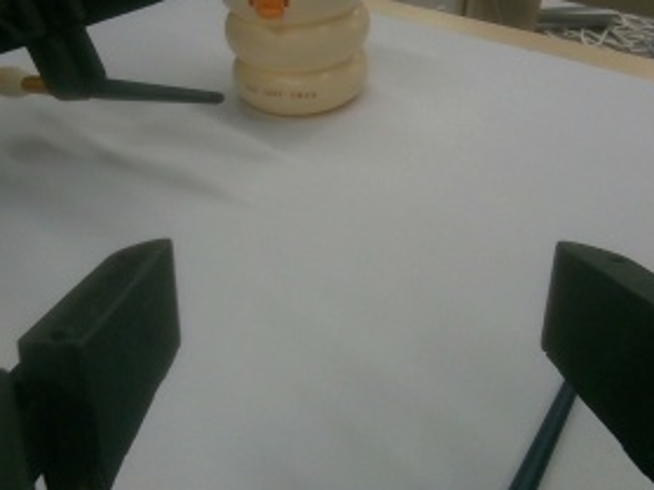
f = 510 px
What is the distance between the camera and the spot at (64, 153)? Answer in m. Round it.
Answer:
~0.34 m
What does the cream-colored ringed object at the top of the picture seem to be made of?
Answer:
It looks like it is made of smooth, slightly shiny plastic or vinyl.
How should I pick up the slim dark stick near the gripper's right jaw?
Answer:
Pinch it gently across its thin width.
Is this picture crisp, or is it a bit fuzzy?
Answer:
A bit soft and grainy.
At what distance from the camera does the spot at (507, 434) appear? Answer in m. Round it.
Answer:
~0.19 m
